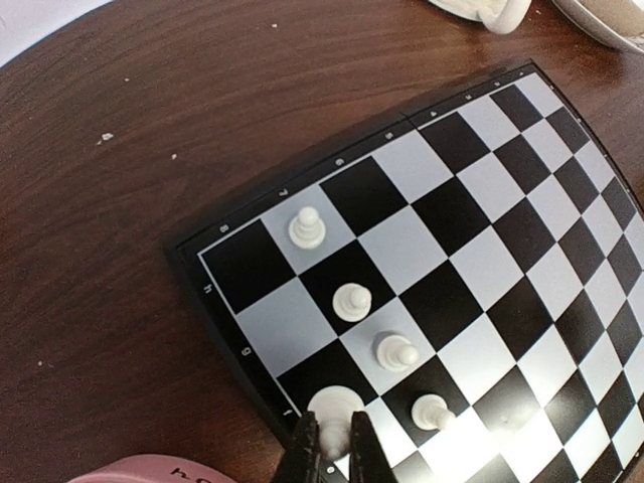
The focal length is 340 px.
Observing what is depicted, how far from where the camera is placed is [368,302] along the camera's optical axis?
5.58 inches

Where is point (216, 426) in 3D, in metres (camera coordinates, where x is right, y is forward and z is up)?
(-0.055, 0.141, -0.083)

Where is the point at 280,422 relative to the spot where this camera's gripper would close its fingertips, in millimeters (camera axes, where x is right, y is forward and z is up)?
(-23, 36, -19)

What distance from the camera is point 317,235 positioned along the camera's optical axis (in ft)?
0.476

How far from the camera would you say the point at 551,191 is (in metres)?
0.171

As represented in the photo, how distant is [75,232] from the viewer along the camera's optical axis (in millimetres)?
157

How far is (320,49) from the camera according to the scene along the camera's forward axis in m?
0.202

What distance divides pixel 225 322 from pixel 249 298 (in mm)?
15

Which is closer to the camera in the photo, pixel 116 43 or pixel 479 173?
pixel 479 173

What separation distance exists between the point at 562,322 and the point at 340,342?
0.121 m

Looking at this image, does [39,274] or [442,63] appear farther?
[442,63]

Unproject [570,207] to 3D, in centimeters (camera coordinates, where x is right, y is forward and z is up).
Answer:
(14.5, 16.9, 2.7)

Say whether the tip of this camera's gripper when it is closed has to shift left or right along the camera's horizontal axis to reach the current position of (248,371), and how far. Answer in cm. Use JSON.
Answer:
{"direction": "left", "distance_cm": 3.6}

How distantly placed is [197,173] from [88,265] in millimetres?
81

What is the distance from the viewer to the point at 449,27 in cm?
22.3

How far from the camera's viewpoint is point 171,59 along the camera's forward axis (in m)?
0.193

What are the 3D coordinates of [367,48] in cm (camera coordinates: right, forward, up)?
(2.5, 20.6, 14.1)

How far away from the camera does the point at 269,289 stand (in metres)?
0.144

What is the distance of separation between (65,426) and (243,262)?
14.2cm

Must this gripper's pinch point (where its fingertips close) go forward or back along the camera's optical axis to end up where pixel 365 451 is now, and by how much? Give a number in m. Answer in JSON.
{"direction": "back", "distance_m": 0.023}

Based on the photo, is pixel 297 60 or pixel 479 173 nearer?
pixel 479 173

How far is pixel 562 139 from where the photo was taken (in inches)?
7.22

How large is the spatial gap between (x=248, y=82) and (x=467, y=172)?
14.2cm

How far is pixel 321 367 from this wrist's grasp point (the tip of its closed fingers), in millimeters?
45

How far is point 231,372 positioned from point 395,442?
8.2 cm
